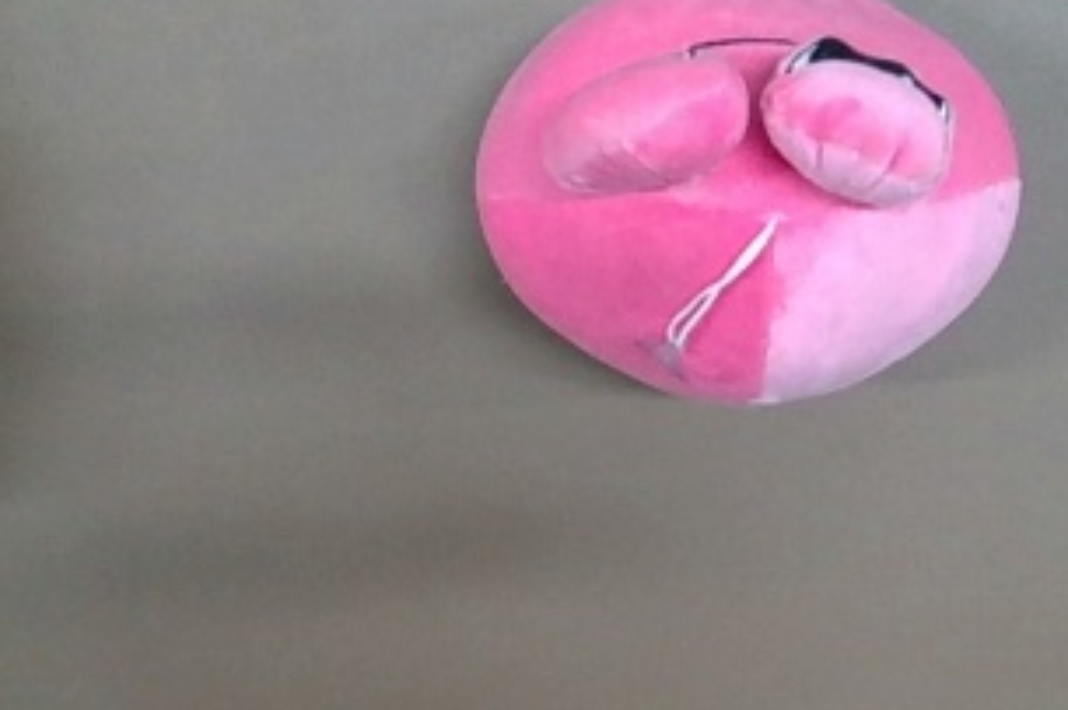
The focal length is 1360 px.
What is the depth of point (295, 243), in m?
0.563
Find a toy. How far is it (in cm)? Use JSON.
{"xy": [747, 180], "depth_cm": 39.9}
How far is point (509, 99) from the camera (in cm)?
47.2
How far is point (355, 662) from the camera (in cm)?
61.6
